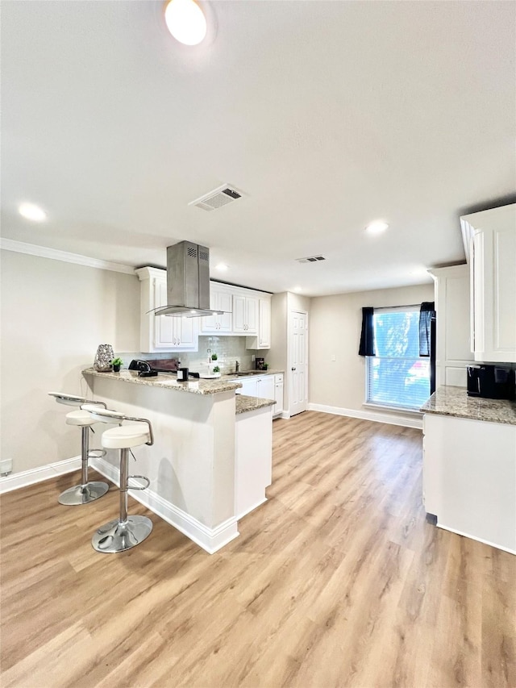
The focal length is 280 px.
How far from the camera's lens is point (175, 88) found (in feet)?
3.79

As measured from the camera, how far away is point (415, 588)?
1758 mm

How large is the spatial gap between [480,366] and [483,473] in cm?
139

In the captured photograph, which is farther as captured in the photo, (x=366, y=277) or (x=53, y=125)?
(x=366, y=277)

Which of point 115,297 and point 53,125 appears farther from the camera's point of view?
point 115,297

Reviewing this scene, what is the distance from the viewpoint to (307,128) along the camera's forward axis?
1368 mm

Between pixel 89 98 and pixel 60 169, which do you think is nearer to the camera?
pixel 89 98

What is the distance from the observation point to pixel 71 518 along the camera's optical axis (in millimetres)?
2469

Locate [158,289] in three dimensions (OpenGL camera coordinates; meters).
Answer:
(-1.37, 0.75, -3.85)

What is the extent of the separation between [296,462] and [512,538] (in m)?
2.06

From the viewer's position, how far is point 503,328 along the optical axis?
81.6 inches

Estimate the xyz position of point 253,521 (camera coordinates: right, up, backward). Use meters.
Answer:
(-0.04, -1.52, -2.41)

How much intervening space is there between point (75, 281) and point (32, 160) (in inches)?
79.0

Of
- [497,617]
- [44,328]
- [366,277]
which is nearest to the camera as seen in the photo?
[497,617]

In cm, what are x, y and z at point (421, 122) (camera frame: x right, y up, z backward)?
(77, 104, -132)

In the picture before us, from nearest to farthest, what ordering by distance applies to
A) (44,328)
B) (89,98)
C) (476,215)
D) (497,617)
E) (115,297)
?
(89,98) → (497,617) → (476,215) → (44,328) → (115,297)

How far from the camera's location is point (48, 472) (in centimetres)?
318

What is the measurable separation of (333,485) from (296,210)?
8.99 feet

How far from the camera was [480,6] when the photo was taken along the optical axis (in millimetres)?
872

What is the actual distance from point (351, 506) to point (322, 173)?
9.13 ft

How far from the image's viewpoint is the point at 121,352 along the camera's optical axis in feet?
12.5

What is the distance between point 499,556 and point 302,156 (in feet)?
9.91

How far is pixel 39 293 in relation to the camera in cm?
311
